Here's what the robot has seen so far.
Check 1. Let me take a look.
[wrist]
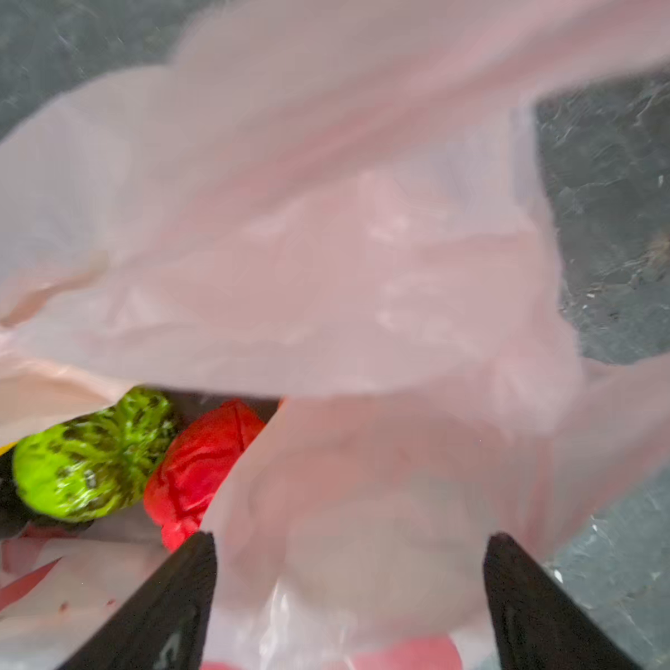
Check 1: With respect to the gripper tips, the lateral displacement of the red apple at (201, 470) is 6.7 centimeters left.
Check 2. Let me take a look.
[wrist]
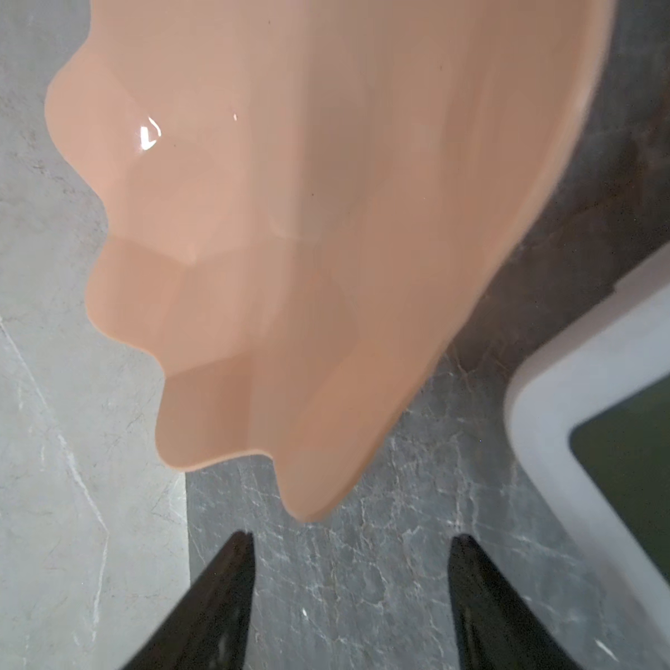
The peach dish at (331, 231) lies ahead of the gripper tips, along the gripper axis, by 10.7 centimeters.
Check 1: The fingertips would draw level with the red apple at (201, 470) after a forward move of 6.6 centimeters.
